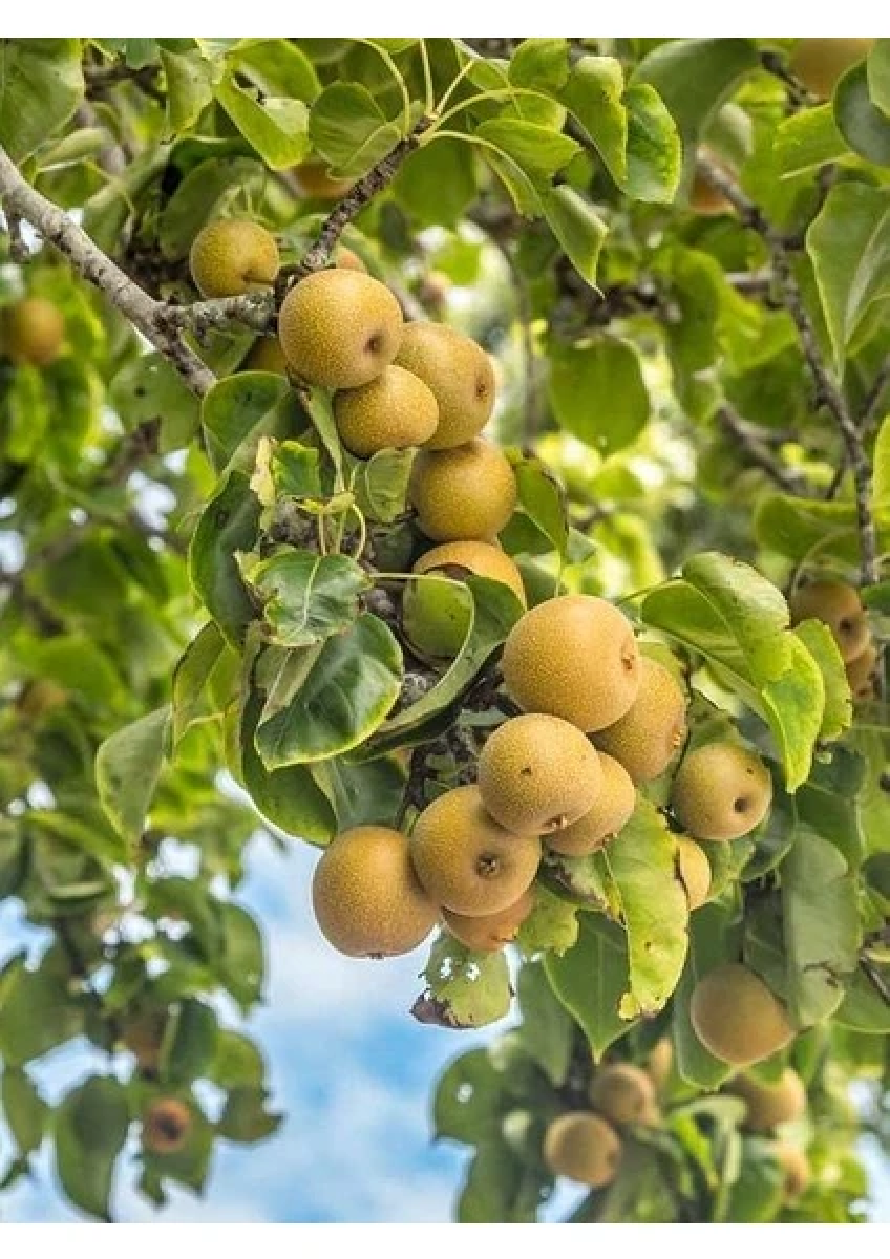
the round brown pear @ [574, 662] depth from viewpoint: 1.39m.
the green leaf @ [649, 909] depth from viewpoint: 1.45m.
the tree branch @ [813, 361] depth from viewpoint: 1.89m.
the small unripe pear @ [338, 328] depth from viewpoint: 1.42m.
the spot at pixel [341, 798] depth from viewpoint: 1.51m.
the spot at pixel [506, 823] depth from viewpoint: 1.39m.
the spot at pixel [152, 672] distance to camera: 2.61m.
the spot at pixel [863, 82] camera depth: 1.62m.
